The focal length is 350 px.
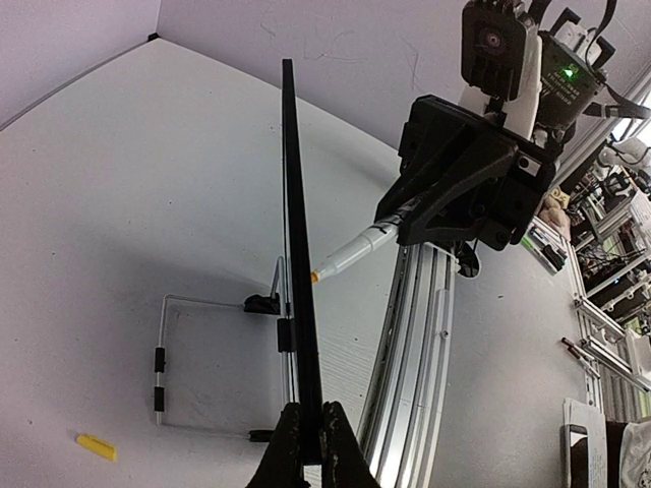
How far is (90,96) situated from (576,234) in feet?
7.560

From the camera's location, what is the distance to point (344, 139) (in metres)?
0.708

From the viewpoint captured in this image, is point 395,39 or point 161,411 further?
point 395,39

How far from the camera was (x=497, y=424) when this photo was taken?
1.405ft

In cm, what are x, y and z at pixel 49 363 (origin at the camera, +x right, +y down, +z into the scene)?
(-28.6, 13.5, 27.8)

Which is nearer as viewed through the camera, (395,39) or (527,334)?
(527,334)

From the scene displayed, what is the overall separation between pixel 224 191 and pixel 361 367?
0.318 m

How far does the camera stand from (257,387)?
1.179 ft

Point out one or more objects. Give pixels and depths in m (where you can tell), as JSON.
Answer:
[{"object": "wire stand", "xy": [161, 356]}, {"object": "small yellow cap", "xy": [96, 446], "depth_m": 0.253}]

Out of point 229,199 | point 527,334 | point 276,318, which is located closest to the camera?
point 276,318

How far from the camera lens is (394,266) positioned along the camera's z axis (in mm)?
546

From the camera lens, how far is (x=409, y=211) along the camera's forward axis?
0.157 m

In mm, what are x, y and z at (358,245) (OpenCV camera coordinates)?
(17, 3, 143)

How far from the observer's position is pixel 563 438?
44.7 centimetres

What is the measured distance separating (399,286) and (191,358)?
12.80 inches

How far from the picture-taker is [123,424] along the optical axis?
27.9 centimetres

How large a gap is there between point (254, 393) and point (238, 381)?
0.023 metres

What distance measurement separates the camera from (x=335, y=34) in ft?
2.132
